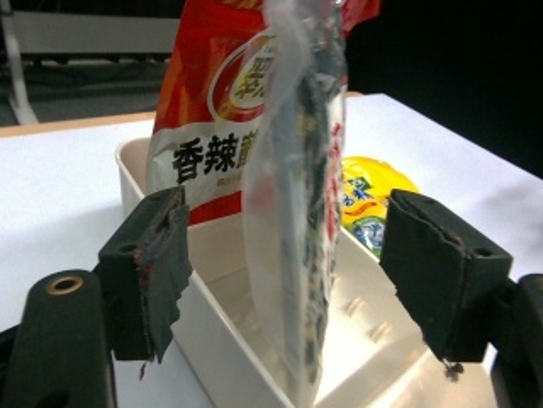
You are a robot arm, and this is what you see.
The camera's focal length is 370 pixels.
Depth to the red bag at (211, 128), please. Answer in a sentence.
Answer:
From where the picture was taken, the red bag at (211, 128) is about 21.8 centimeters away.
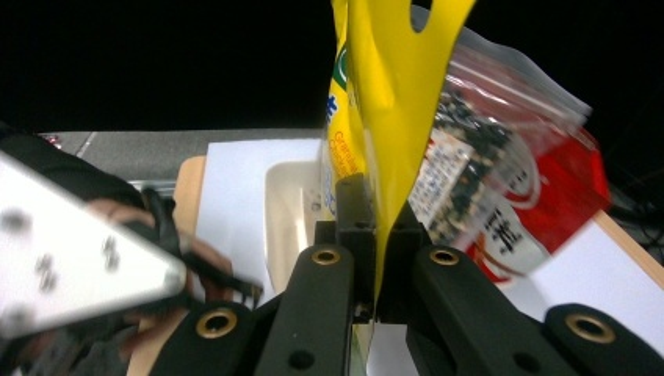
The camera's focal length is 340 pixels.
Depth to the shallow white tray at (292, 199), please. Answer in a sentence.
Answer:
From where the picture was taken, the shallow white tray at (292, 199) is about 35.9 centimeters away.
